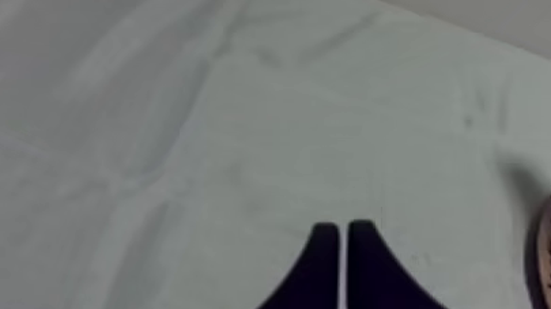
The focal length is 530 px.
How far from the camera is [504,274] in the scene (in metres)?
0.373

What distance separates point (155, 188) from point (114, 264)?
0.070 metres

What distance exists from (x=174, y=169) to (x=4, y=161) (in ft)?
0.418

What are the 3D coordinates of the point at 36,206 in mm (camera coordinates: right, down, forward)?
(-160, 36, 324)

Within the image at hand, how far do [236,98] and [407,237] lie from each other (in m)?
0.186

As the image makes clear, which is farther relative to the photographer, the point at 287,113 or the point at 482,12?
the point at 482,12

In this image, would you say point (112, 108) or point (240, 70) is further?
point (240, 70)

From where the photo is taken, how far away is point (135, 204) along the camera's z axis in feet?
1.143

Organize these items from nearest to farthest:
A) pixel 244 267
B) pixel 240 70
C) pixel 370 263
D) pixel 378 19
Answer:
pixel 370 263 → pixel 244 267 → pixel 240 70 → pixel 378 19

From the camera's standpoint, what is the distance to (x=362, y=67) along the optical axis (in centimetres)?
53.4

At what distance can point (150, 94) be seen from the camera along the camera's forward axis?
0.431 meters

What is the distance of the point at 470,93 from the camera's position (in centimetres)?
55.2

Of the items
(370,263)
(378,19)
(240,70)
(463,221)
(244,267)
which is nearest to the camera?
(370,263)

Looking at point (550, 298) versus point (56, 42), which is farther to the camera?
point (56, 42)

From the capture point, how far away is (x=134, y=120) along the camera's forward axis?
0.406 meters

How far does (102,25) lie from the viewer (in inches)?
19.05

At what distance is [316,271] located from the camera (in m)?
0.099

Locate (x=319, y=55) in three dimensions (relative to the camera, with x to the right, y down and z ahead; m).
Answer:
(0.044, -0.102, 0.533)

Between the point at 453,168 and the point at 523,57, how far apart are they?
0.988ft

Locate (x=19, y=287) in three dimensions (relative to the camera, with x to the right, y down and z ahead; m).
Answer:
(-0.154, 0.081, 0.282)

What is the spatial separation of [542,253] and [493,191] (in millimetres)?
79

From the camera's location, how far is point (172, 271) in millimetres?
318

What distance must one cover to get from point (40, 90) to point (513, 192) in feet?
1.384
